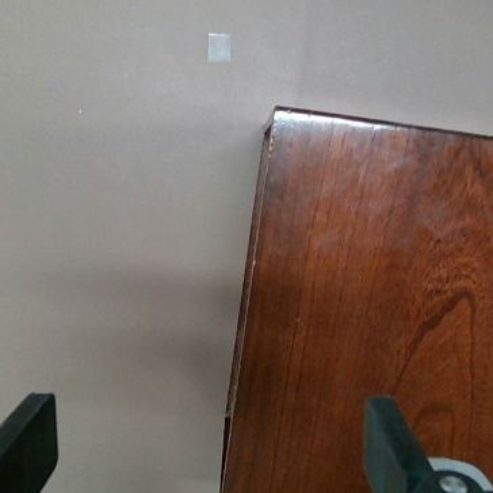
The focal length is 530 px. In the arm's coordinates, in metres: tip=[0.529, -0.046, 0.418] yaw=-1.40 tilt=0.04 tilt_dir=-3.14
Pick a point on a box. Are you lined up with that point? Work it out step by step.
Box: pixel (415, 314)
Where the gripper would land: (236, 220)
Gap right in the picture: about 0.134 m
Gap up in the picture: about -0.044 m
Picture right, in the arm's axes = (cos(yaw), sin(yaw)) = (cos(-1.40), sin(-1.40)) = (0.170, -0.985)
Picture up, in the arm's axes = (-sin(yaw), cos(yaw)) = (0.985, 0.170)
Move = gap right * picture right + gap up * picture up = 0.134 * (0.170, -0.985) + (-0.044) * (0.985, 0.170) = (-0.021, -0.139) m
Goal = tip + move = (0.529, -0.046) + (-0.021, -0.139) = (0.508, -0.185) m
Distance to move = sqrt((-0.021)^2 + (-0.139)^2) = 0.141 m
Lined up (within 0.02 m)? 0.141 >= 0.02, so no
